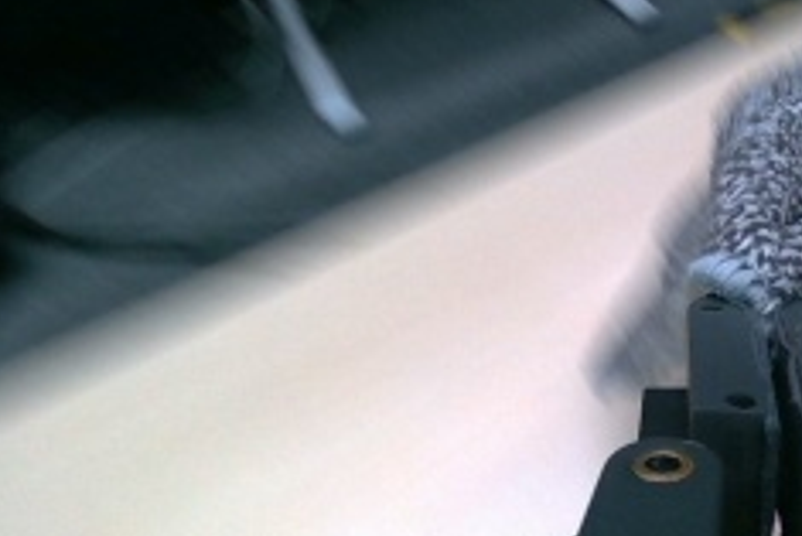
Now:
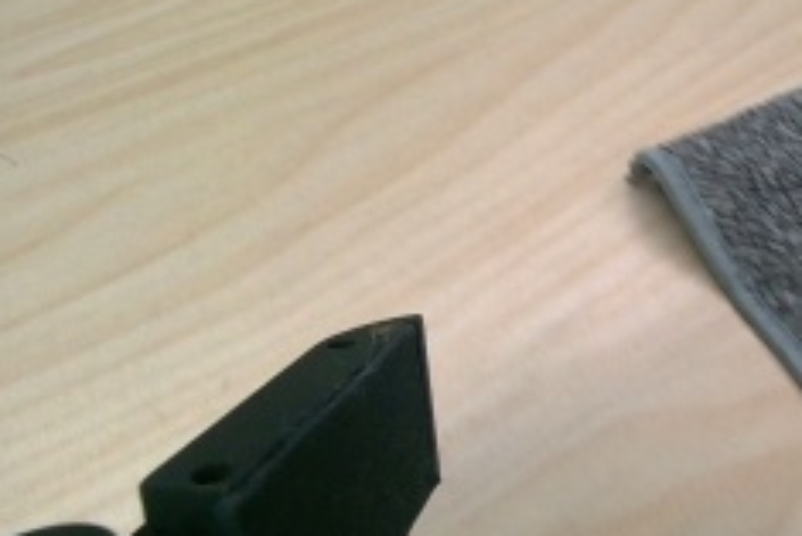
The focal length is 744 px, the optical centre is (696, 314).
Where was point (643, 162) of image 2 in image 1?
hidden
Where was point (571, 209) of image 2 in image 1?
out of view
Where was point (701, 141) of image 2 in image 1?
hidden
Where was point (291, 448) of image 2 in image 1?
on the gripper
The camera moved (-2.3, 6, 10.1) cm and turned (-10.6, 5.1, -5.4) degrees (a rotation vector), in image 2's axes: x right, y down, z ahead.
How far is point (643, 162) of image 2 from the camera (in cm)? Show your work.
Match in image 1: hidden, so can't triangulate
Depth by eye ≈ 16.9 cm
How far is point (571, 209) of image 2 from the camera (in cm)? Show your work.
Match in image 1: out of view, so can't triangulate
Depth by eye ≈ 17.5 cm
